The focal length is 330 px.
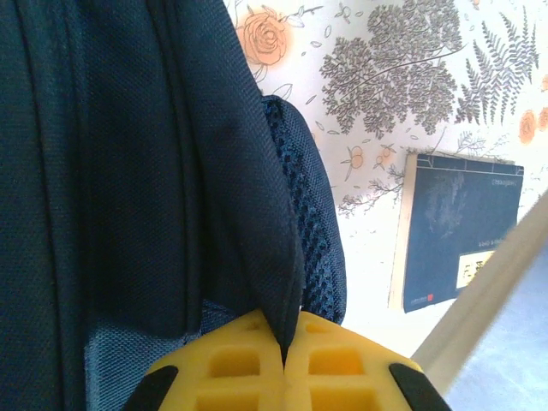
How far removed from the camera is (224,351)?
0.233 feet

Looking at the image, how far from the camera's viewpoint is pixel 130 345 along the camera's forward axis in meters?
0.108

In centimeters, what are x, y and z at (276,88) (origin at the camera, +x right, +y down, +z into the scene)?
(0.0, -6.6, 18.8)

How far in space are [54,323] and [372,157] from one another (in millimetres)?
209

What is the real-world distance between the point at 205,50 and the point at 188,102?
0.050 feet

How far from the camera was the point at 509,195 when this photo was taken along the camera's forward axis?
13.33 inches

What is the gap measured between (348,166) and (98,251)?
16.7cm

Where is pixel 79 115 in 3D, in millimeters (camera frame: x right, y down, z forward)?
(-56, -26, 93)

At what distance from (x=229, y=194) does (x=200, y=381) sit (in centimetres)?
4.8

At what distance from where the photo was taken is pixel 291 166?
4.40 inches

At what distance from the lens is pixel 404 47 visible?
23.7 centimetres

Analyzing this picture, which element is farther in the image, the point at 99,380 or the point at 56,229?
the point at 99,380

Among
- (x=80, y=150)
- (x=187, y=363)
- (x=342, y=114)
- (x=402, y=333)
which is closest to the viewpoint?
(x=187, y=363)

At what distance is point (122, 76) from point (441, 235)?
0.887ft

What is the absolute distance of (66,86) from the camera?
3.47 inches

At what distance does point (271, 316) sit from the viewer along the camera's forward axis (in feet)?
0.273

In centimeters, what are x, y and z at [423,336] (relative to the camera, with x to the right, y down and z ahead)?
(13.8, 12.3, 31.1)

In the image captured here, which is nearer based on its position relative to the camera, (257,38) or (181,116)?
(181,116)

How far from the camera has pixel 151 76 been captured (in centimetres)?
9.7

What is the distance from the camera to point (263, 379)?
6.0 centimetres

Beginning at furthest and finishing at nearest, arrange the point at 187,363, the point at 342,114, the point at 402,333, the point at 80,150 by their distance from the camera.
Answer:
the point at 402,333
the point at 342,114
the point at 80,150
the point at 187,363

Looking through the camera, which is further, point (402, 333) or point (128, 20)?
point (402, 333)

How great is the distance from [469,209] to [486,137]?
0.245ft
